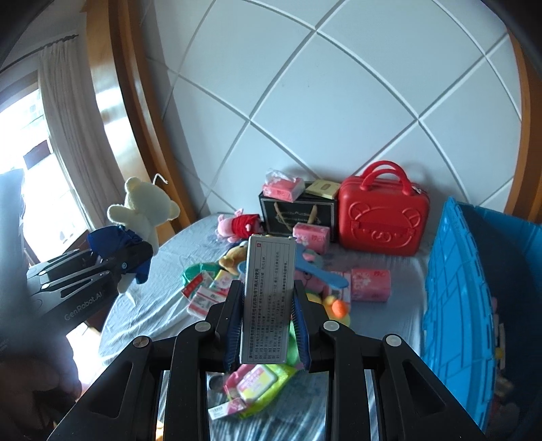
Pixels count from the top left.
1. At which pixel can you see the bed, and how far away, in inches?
<379, 326>, 18.2 inches
